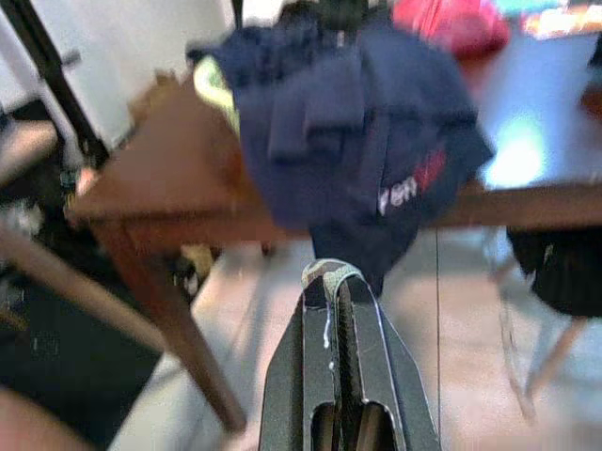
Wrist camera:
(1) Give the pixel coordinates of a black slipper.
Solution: I can't see the black slipper here.
